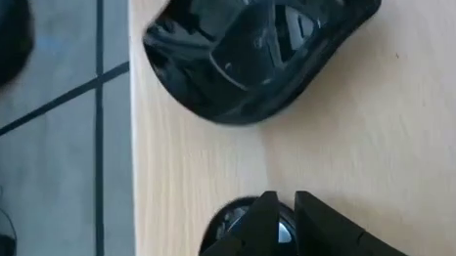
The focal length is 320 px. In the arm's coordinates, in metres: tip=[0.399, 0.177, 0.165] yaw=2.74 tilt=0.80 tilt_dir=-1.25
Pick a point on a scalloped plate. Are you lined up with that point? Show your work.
Scalloped plate: pixel (257, 41)
Where the gripper would land, going straight down: (317, 210)
Error right in the image: about -0.013 m
Error up in the image: about 0.068 m
Image right, in the arm's axes = (cos(yaw), sin(yaw)) = (cos(2.74), sin(2.74)) = (-0.920, 0.391)
Image up, in the arm's axes = (-sin(yaw), cos(yaw)) = (-0.391, -0.920)
Move = error right * image right + error up * image up = -0.013 * (-0.920, 0.391) + 0.068 * (-0.391, -0.920) = (-0.015, -0.068) m
New position = tip + move = (0.399, 0.177) + (-0.015, -0.068) = (0.384, 0.109) m
Length of the move = sqrt((-0.015)^2 + (-0.068)^2) = 0.070 m
Lined up (within 0.02 m)? 0.070 >= 0.02, so no
